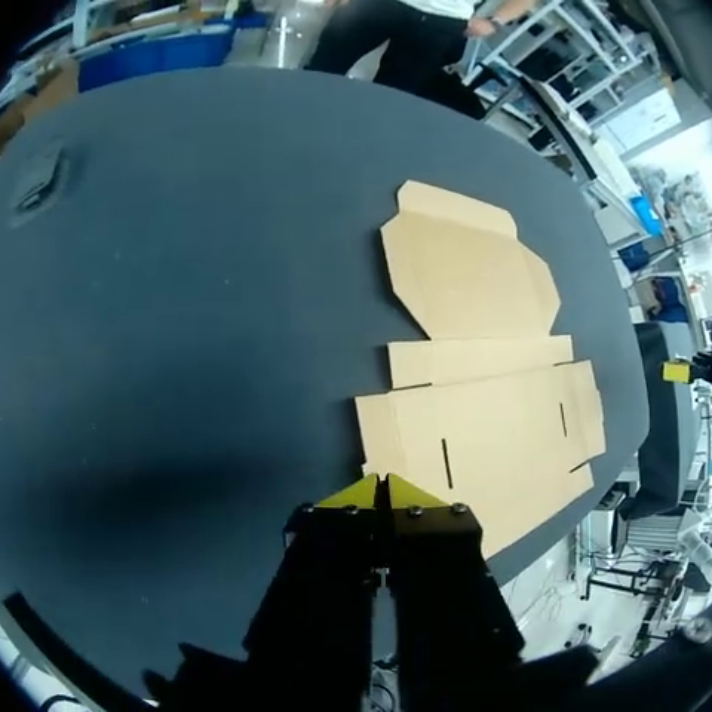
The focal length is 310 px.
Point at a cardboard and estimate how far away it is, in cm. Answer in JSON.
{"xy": [454, 359], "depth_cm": 28.0}
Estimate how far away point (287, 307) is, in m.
0.222
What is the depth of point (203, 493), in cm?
17.1
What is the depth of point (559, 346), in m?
0.365
